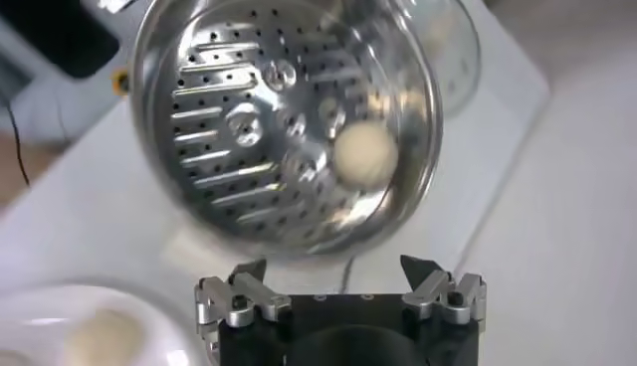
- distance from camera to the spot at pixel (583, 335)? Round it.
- 37 centimetres
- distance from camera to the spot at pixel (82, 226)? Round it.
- 42 centimetres
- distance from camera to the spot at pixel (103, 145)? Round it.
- 43 centimetres
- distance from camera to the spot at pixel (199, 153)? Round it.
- 33 centimetres
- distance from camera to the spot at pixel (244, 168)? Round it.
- 34 centimetres
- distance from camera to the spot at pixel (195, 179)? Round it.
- 33 centimetres
